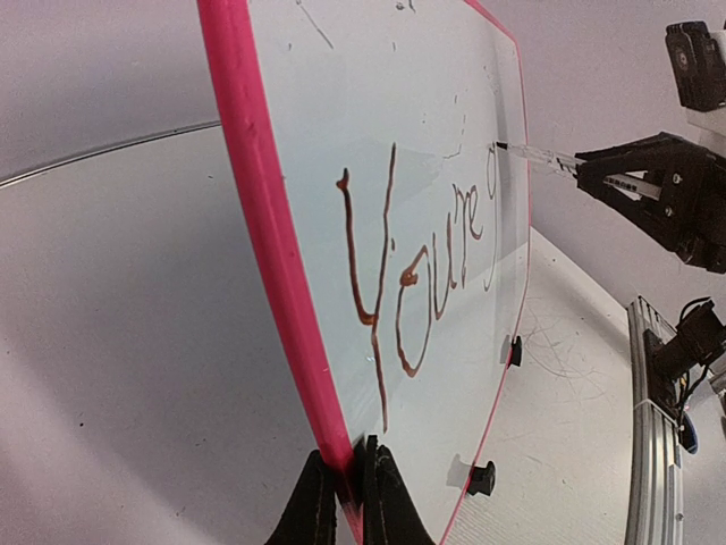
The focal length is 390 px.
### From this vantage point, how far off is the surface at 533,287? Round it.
I'd say 53cm.

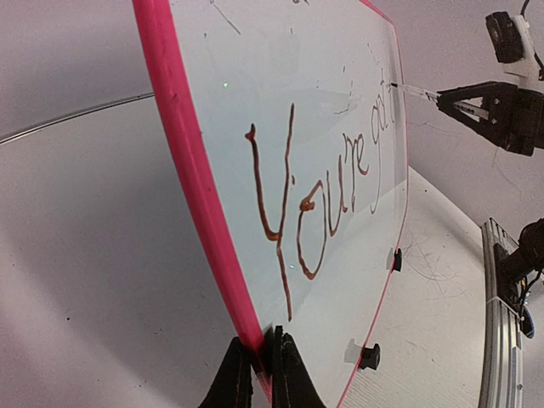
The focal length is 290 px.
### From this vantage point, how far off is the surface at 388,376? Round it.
I'd say 26cm.

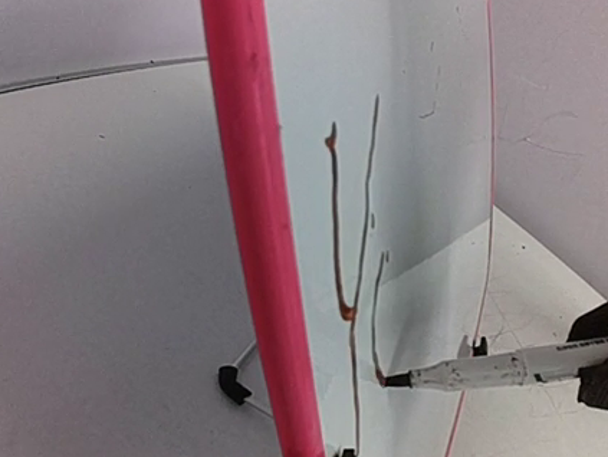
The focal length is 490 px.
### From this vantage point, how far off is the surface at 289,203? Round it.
I'd say 7cm.

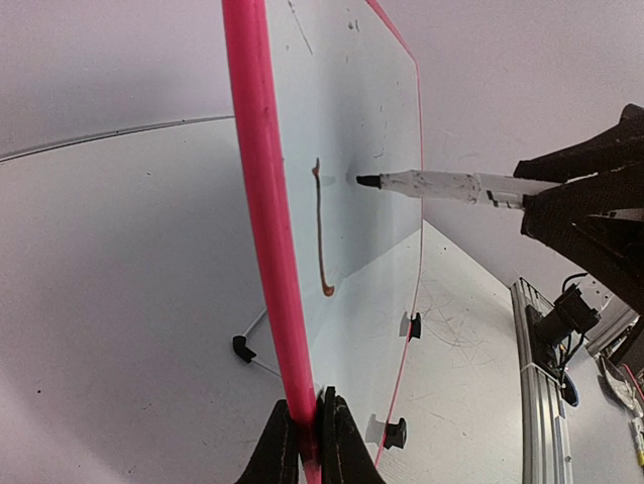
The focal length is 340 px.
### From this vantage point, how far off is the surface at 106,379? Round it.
I'd say 20cm.

